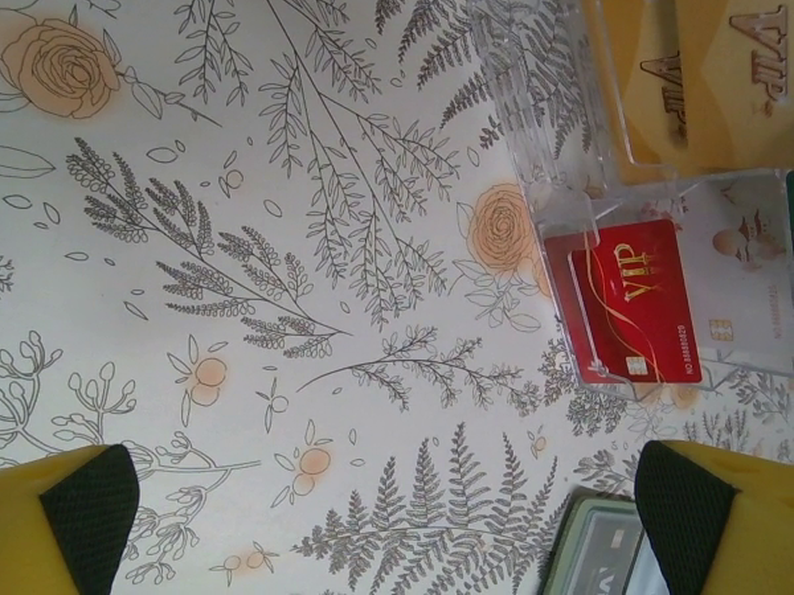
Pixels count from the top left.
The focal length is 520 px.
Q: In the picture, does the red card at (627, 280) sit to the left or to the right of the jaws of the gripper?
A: Right
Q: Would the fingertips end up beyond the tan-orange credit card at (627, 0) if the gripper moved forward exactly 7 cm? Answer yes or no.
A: No
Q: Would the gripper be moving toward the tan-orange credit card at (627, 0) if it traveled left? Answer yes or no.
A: No
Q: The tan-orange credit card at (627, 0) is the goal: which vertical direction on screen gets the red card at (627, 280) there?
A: Up
